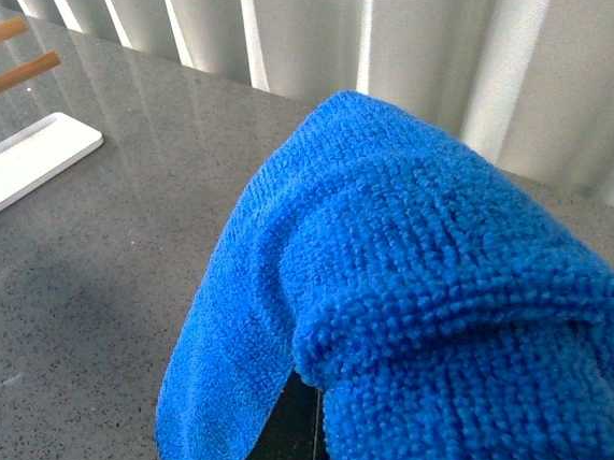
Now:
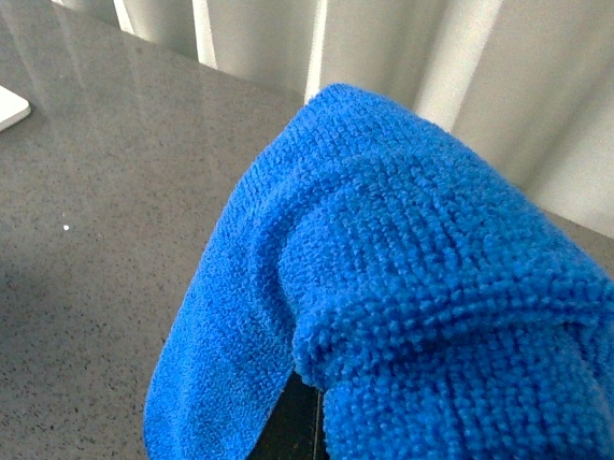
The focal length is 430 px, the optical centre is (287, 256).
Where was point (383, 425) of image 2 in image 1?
on the gripper
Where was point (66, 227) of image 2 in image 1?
[132, 242]
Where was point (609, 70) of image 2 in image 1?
out of view
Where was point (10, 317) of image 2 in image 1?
[83, 324]
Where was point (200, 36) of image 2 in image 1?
[253, 63]
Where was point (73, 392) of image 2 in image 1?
[137, 393]
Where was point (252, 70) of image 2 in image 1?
[302, 91]
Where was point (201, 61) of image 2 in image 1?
[254, 86]
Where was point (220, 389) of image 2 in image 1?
moved
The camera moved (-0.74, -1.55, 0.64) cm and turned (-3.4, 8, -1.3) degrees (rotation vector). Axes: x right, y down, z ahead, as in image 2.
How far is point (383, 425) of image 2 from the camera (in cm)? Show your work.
Same point in image 1: it moves with the camera, so can't triangulate
Depth by eye ~ 6.0 cm
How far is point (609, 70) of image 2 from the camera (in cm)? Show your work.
Same point in image 1: out of view, so can't triangulate
Depth by eye ~ 38.1 cm
